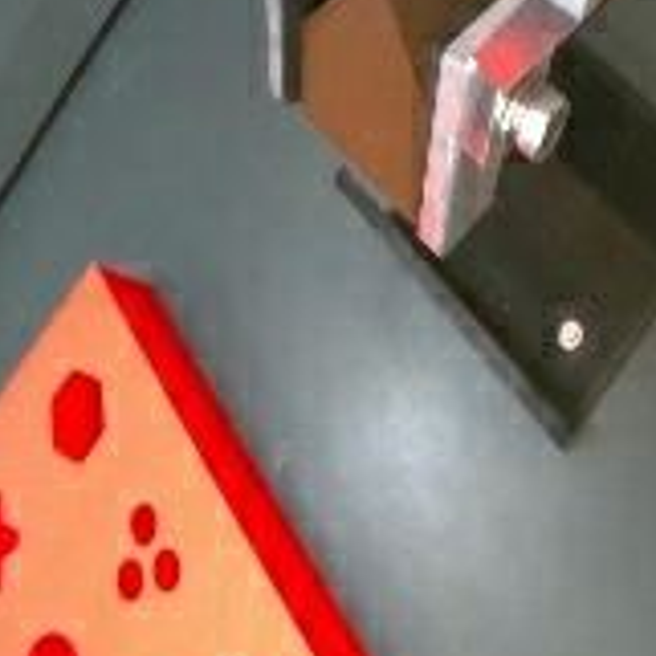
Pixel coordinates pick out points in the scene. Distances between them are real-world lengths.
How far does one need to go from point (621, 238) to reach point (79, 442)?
11.08 inches

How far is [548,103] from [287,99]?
0.070 metres

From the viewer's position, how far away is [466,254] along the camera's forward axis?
309mm

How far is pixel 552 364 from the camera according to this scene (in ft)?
0.955

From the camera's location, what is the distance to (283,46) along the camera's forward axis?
0.147 m

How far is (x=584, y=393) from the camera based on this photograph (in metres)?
0.285

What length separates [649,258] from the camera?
281 mm

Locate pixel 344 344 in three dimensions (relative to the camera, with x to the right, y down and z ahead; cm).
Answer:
(0.9, 0.6, 33.3)

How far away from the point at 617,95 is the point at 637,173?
2.7 centimetres

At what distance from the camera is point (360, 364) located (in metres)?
0.330

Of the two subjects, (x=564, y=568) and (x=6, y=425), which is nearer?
(x=564, y=568)

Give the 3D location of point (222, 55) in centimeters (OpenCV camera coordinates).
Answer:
(-6.3, -12.3, 37.5)

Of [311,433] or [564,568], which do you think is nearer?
[564,568]

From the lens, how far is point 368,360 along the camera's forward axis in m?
0.328

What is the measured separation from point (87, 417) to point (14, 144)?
154 mm

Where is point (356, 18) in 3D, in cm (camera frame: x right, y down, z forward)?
(0.6, -4.9, 13.1)

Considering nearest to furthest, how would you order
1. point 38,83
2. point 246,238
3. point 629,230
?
1. point 629,230
2. point 246,238
3. point 38,83

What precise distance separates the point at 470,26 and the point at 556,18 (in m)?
0.014

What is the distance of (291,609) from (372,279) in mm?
126

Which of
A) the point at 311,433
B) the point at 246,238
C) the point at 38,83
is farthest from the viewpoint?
the point at 38,83

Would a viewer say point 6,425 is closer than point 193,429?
No

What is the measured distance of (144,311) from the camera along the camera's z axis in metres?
0.346

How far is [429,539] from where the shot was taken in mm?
310
